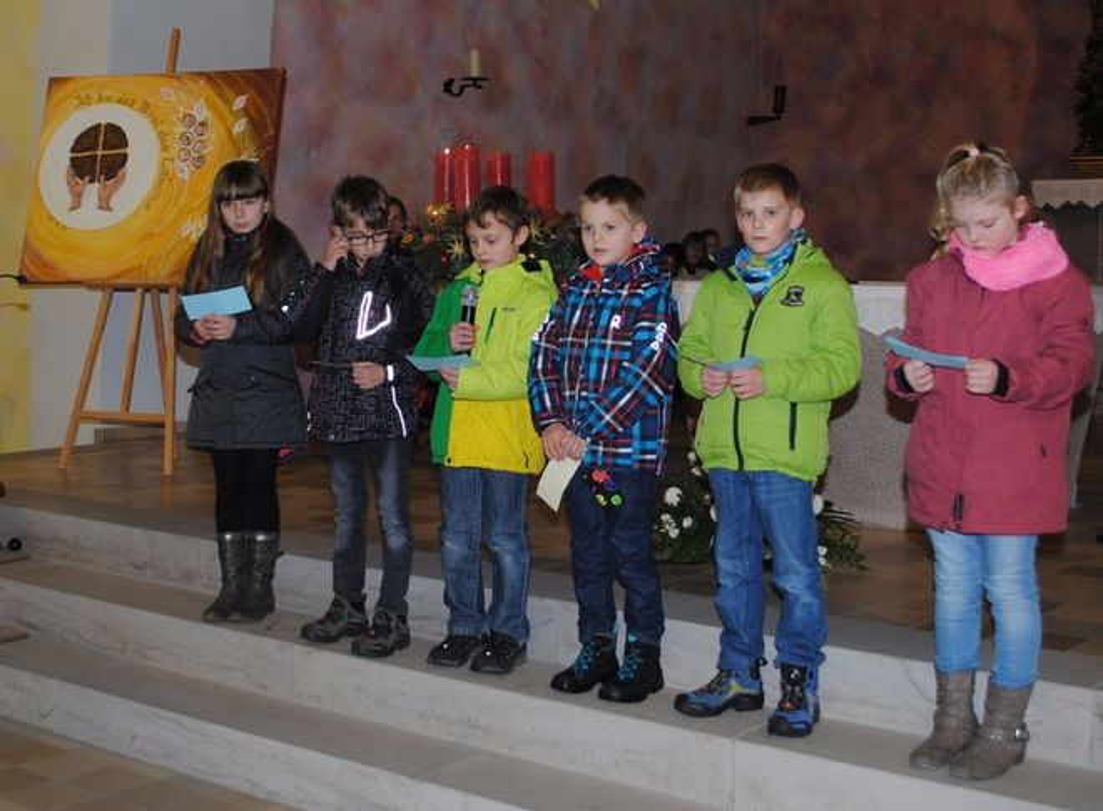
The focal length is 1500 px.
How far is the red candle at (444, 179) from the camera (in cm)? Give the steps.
Edges: (442, 147), (442, 204)
Actual size ≈ 21.8 cm
Size in the image = 204 − 147 = 57 px
Depth = focal length × actual size ÷ size in the image = 1500 × 21.8 ÷ 57 = 573.7 cm
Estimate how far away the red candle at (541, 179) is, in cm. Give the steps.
Edges: (543, 149), (542, 216)
Actual size ≈ 24.7 cm
Size in the image = √((543 − 542)² + (216 − 149)²) = 67 px
Depth = focal length × actual size ÷ size in the image = 1500 × 24.7 ÷ 67 = 553.0 cm
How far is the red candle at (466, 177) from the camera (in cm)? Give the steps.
Edges: (466, 143), (465, 211)
Actual size ≈ 25.6 cm
Size in the image = √((466 − 465)² + (211 − 143)²) = 68 px
Depth = focal length × actual size ÷ size in the image = 1500 × 25.6 ÷ 68 = 564.7 cm
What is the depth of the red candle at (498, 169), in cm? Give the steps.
Edges: (498, 152), (498, 185)
Actual size ≈ 12.1 cm
Size in the image = 185 − 152 = 33 px
Depth = focal length × actual size ÷ size in the image = 1500 × 12.1 ÷ 33 = 550.0 cm
